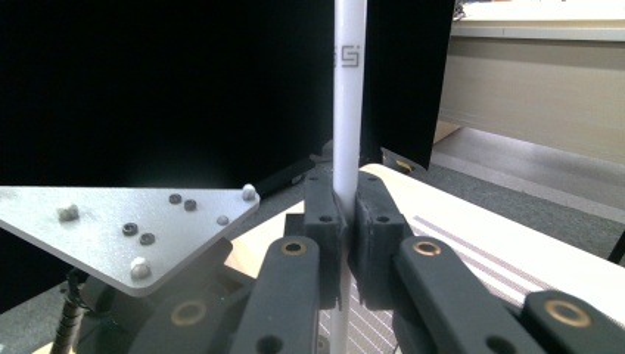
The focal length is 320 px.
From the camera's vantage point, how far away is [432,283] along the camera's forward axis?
0.060 meters

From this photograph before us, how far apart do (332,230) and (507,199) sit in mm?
1675

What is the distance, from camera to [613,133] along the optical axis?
1.174 m

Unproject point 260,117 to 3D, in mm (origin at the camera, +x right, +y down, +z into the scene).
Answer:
(-227, -259, 1413)

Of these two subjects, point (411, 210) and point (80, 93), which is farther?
point (80, 93)

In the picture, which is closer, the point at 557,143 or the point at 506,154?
the point at 557,143

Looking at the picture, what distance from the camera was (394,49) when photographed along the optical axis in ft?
4.363

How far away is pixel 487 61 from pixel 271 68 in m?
0.941

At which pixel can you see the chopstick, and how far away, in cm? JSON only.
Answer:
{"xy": [348, 95], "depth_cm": 8.0}

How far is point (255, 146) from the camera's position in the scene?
4.793ft

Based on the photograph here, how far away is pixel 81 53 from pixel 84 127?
0.210m

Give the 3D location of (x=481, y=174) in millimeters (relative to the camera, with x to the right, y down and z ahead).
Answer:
(896, -6, 1685)

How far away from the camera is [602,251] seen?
1.175 m

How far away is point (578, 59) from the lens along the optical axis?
1.151 meters

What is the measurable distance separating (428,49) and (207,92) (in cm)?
85.0

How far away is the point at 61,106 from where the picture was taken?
0.890m

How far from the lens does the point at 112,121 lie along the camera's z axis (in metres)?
0.993

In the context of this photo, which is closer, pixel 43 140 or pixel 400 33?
pixel 43 140
